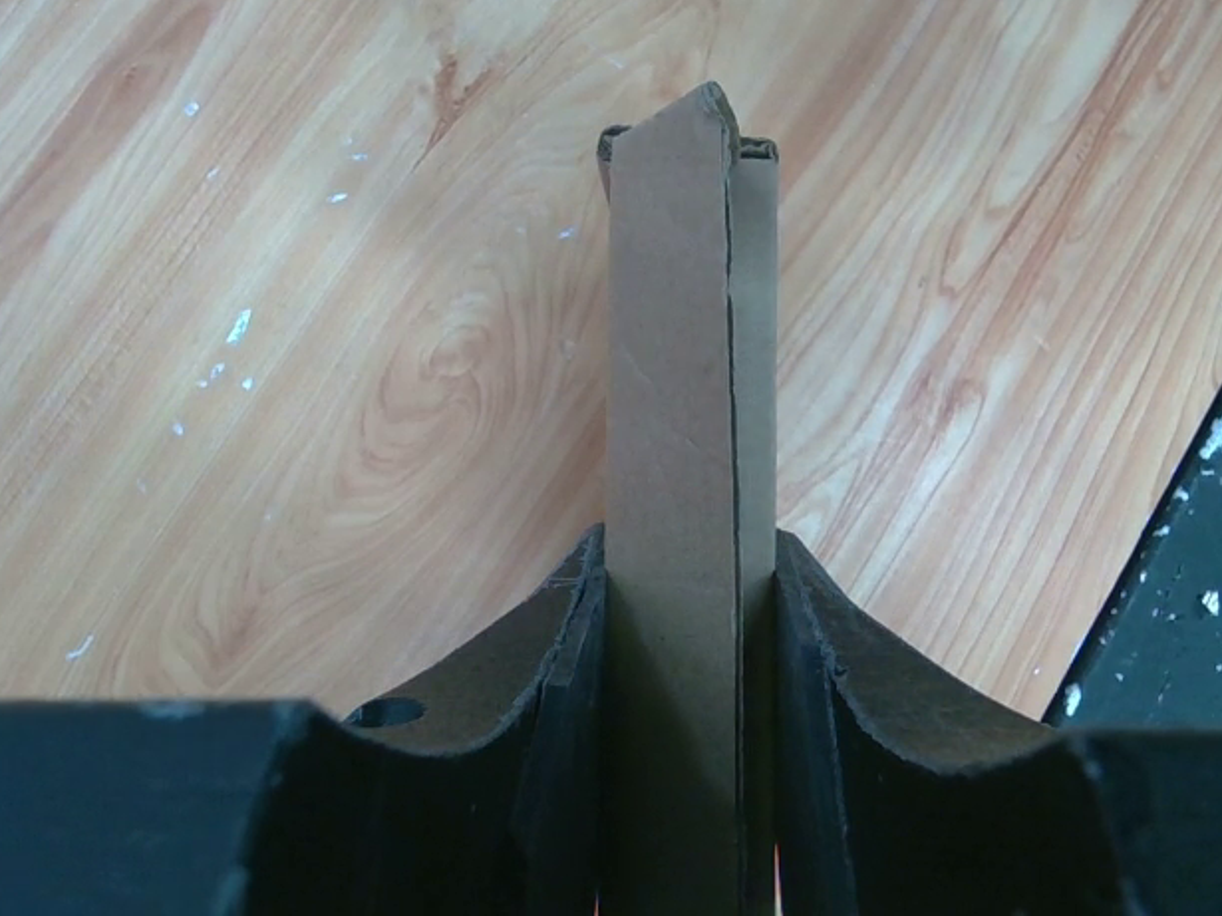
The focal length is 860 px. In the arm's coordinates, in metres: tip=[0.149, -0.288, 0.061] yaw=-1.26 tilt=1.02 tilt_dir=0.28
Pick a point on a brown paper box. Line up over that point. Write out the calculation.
Brown paper box: pixel (688, 175)
Where the gripper would land: (692, 547)
Gap right in the image ~ -0.003 m
Gap up in the image ~ 0.048 m
Image right, in the arm's axes = (cos(yaw), sin(yaw)) = (cos(-1.26), sin(-1.26)) = (0.306, -0.952)
Image up, in the arm's axes = (-sin(yaw), cos(yaw)) = (0.952, 0.306)
Move = gap right * image right + gap up * image up = -0.003 * (0.306, -0.952) + 0.048 * (0.952, 0.306) = (0.045, 0.018) m
New position = tip + move = (0.149, -0.288) + (0.045, 0.018) = (0.194, -0.270) m
Length of the move = sqrt(0.045**2 + 0.018**2) = 0.048 m
Lined up already (within 0.02 m)? 0.048 >= 0.02, so no
